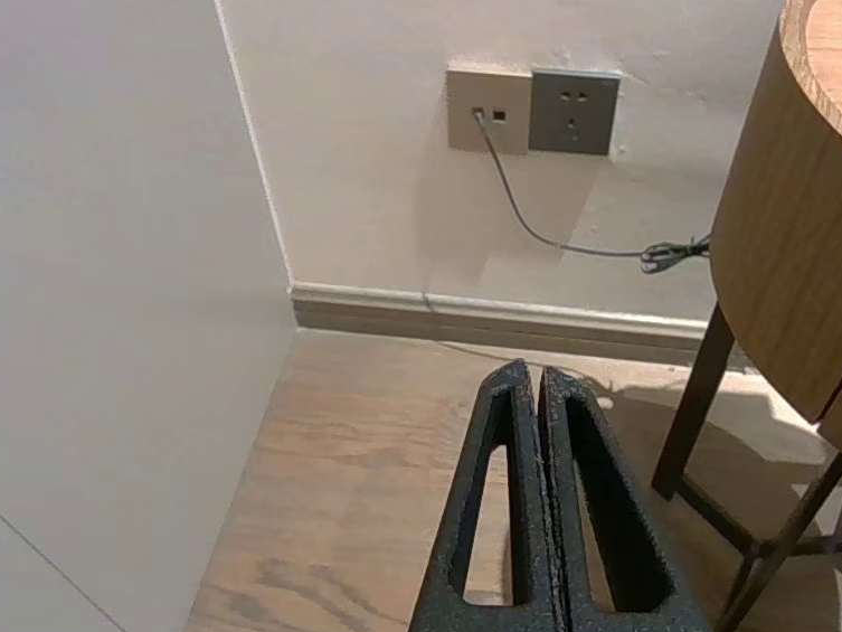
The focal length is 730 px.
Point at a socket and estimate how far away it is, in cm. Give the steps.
Pixel: (576, 95)
Edges: (532, 109), (614, 114)
Size in pixels = √((614 - 532)² + (114 - 109)²) = 82 px
True size ≈ 8.4 cm
Distance = focal length × true size / size in pixels = 730 × 8.4 / 82 = 74.8 cm
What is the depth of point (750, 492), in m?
0.976
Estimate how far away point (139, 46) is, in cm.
57.4
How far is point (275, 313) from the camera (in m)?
0.931
